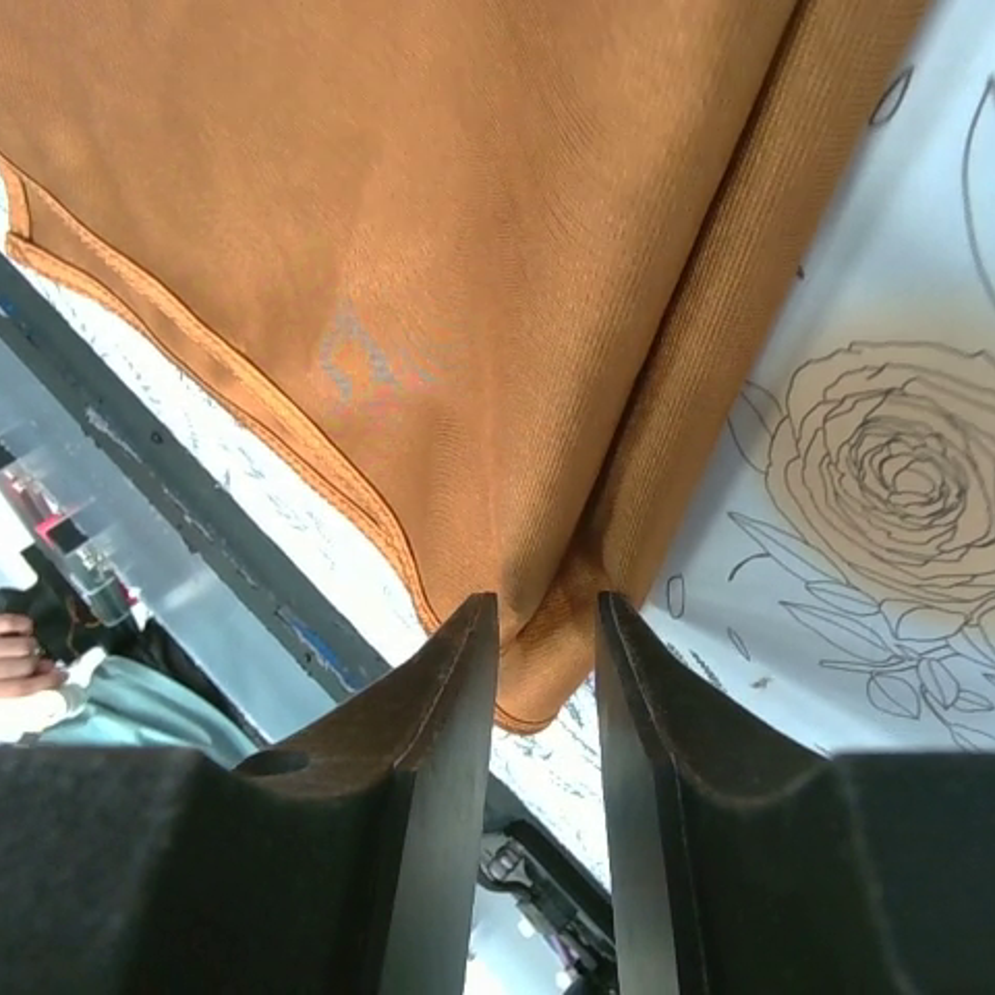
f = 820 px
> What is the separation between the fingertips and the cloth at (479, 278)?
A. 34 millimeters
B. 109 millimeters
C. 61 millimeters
C
